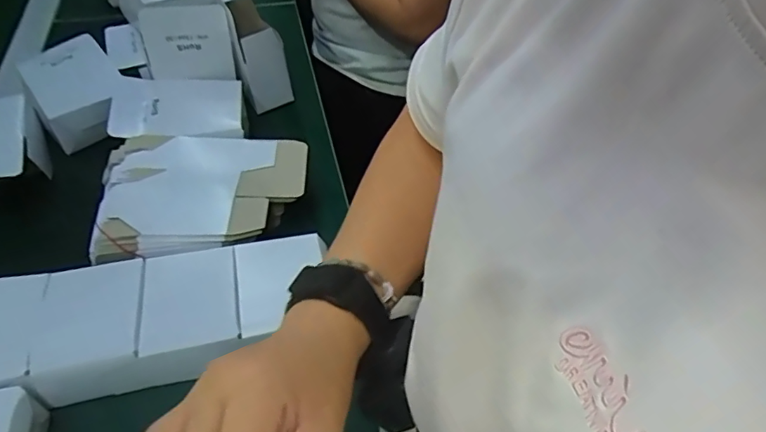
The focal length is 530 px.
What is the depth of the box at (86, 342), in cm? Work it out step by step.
Edge pixels: (84, 268), (84, 401)
Actual size ≈ 11.9 cm
Size in pixels = 401 - 268 = 133 px
Distance = focal length · actual size / size in pixels = 530 · 11.9 / 133 = 47.4 cm
